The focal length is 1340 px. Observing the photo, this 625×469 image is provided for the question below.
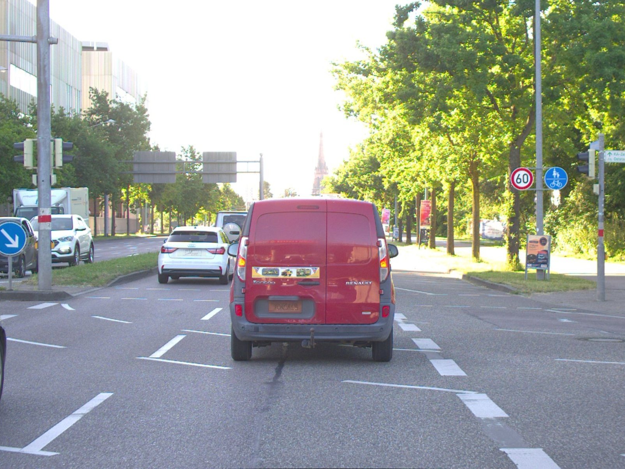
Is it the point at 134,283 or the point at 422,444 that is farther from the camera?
the point at 134,283

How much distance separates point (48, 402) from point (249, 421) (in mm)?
1949

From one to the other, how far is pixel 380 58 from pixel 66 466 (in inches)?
1663

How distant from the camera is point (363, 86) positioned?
58.3 meters

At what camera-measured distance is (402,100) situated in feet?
161

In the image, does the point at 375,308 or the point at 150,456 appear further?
the point at 375,308

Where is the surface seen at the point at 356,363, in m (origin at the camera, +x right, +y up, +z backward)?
(0.46, -1.37, -14.29)

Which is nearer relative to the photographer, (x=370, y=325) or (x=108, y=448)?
(x=108, y=448)

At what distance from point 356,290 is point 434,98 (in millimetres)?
27125

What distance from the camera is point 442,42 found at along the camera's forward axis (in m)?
39.0

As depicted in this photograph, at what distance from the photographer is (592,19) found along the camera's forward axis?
37.2 meters

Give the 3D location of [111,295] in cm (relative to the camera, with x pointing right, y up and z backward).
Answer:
(-390, -118, -2595)

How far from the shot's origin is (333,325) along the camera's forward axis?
1346 cm

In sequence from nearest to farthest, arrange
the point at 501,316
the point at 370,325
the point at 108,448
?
the point at 108,448 → the point at 370,325 → the point at 501,316

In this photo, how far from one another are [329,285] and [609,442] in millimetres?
4781

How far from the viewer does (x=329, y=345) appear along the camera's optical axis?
13.8m

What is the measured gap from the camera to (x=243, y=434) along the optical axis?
9353 millimetres

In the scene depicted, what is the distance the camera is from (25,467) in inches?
319

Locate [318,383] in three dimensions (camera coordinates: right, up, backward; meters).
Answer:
(0.05, -1.37, -12.37)

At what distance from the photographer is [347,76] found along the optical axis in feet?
160

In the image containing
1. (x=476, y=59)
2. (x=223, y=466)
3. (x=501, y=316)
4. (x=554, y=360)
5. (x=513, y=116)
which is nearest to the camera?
(x=223, y=466)

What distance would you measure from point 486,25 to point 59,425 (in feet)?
104

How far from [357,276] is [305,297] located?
56 centimetres
